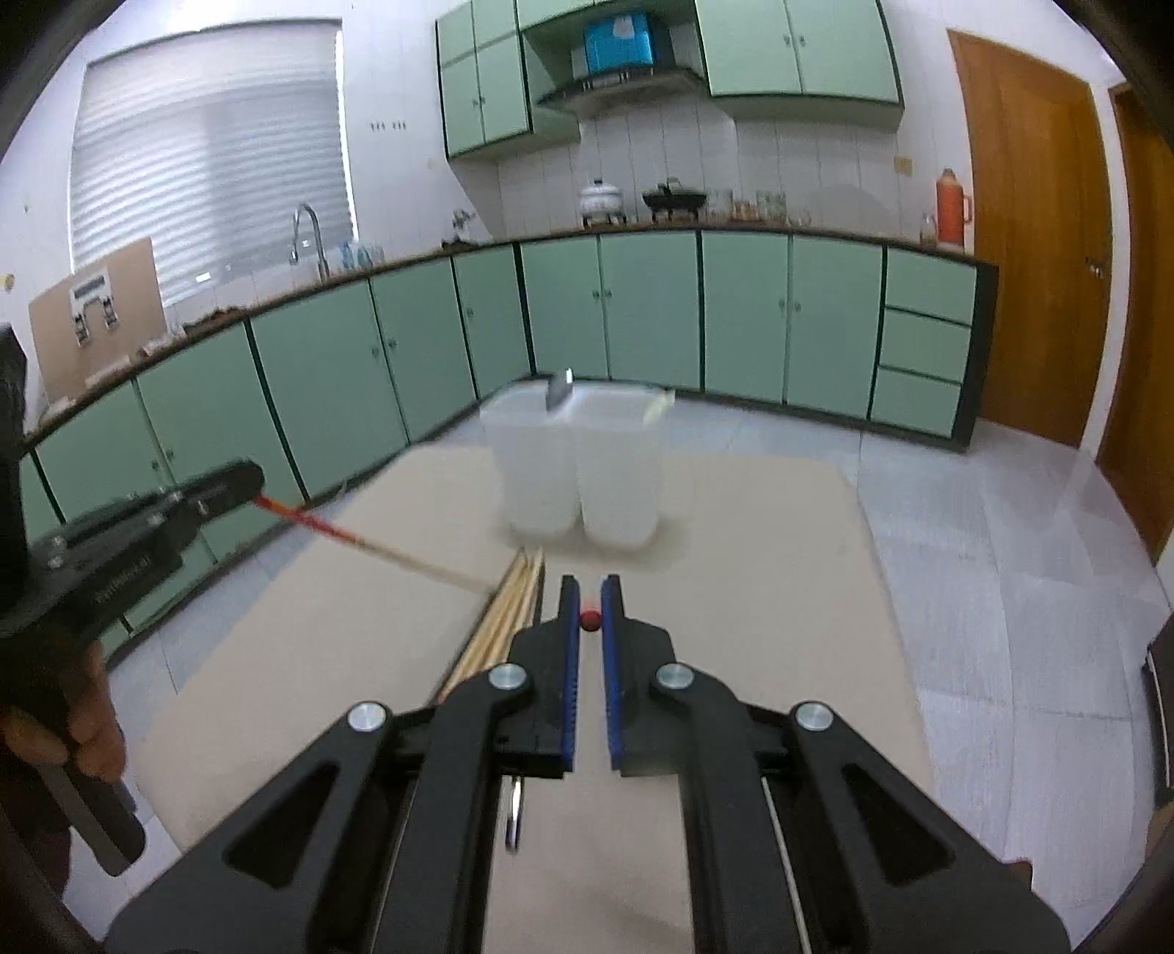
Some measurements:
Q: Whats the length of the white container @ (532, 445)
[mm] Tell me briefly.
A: Best guess, 145 mm.
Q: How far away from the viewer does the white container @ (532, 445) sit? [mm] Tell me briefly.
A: About 367 mm from the camera.
